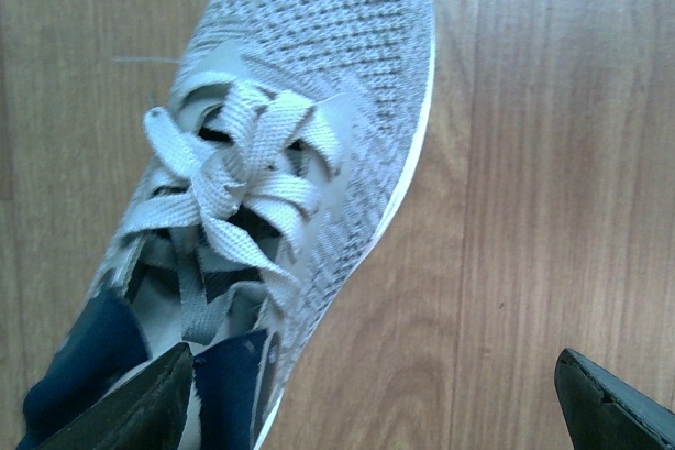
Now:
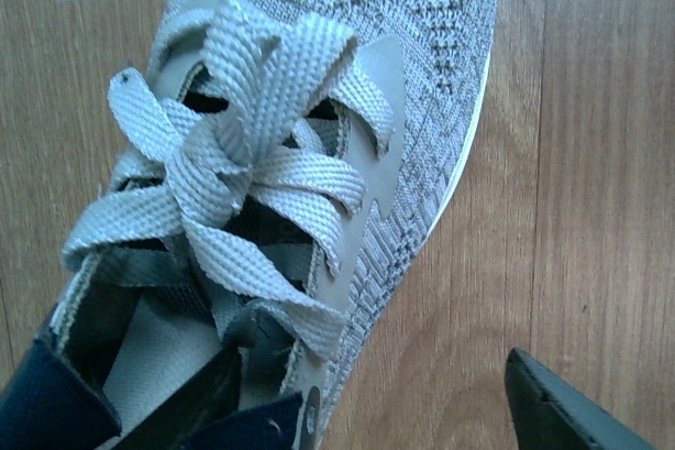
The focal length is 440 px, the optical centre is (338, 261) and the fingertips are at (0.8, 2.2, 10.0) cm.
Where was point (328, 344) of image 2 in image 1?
[289, 302]
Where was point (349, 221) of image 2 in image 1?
[307, 223]
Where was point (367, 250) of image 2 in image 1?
[321, 245]
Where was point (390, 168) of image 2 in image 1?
[340, 187]
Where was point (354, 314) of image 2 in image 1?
[310, 292]
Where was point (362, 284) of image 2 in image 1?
[316, 270]
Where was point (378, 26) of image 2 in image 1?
[335, 87]
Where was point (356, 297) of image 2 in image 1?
[311, 279]
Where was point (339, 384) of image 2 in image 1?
[297, 346]
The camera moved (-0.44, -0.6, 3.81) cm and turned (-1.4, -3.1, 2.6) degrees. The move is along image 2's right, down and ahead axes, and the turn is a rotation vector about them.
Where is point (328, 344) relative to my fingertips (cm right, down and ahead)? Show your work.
Same point in image 1: (289, 302)
Lens distortion: small
Corrected for the turn = (289, 302) rotated by (1.4, 3.1, -2.6) degrees = (315, 293)
Disparity in y = 293 − 344 = -51 px
Pixels from centre = 293 − 261 = 32 px
Depth = (focal length × move down − pixels from centre × move ahead) ÷ disparity = (440 × (-0.6) − 32 × 3.81) ÷ (-51) = (-264 − 121.92) ÷ (-51) = -385.92 ÷ (-51) = 7.6 cm
Right of the camera = (x − centre x) × depth ÷ focal length = (328 − 338) × 7.6 ÷ 440 = -0.2 cm
Down from the camera = (y − centre y) × depth ÷ focal length = (344 − 261) × 7.6 ÷ 440 = 1.4 cm
From the fingertips = (right, down, depth) − fingertips = (-0.2, 1.4, 7.6) − (0.8, 2.2, 10.0) = (-1.0, -0.8, -2.4) cm
Is that point where the fingertips would close? no
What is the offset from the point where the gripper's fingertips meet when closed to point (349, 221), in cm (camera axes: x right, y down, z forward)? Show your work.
Same point in image 1: (307, 223)
Lens distortion: small
Corrected for the turn = (307, 223) rotated by (1.4, 3.1, -2.6) degrees = (329, 213)
Disparity in x = 329 − 349 = -20 px
Pixels from centre = 329 − 338 = -9 px
Depth = (focal length × move right − pixels from centre × move ahead) ÷ disparity = (440 × (-0.44) − (-9) × 3.81) ÷ (-20) = (-193.6 − (-34.29)) ÷ (-20) = -159.31 ÷ (-20) = 8.0 cm
Right of the camera = (x − centre x) × depth ÷ focal length = (349 − 338) × 8.0 ÷ 440 = 0.2 cm
Down from the camera = (y − centre y) × depth ÷ focal length = (221 − 261) × 8.0 ÷ 440 = -0.7 cm
From the fingertips = (right, down, depth) − fingertips = (0.2, -0.7, 8.0) − (0.8, 2.2, 10.0) = (-0.6, -2.9, -2.0) cm
Is that point where the fingertips would close? no
